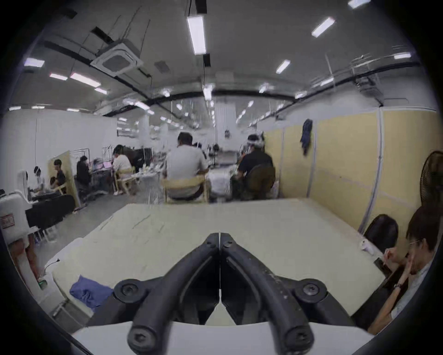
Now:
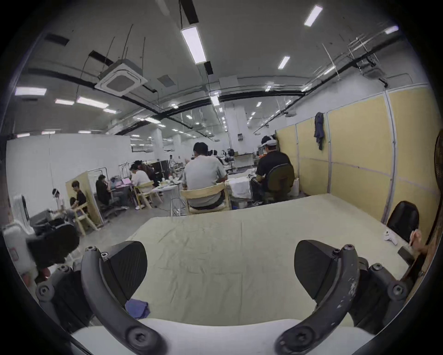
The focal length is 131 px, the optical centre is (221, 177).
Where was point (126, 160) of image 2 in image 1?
[109, 143]
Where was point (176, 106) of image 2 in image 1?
[167, 94]
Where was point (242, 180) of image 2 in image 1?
[223, 175]
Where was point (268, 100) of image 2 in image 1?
[261, 101]
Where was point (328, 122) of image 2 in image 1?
[316, 130]
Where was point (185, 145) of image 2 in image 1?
[171, 134]
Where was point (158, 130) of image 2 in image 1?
[146, 116]
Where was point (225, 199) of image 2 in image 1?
[204, 193]
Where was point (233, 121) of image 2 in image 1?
[222, 117]
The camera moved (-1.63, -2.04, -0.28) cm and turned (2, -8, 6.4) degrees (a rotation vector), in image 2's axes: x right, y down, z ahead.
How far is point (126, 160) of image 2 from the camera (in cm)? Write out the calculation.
Match in image 1: (109, 143)
Lens distortion: too large to triangulate
Depth ≈ 525.7 cm
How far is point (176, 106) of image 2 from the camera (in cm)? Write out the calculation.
Match in image 1: (167, 94)
Lens distortion: too large to triangulate
Depth ≈ 602.6 cm
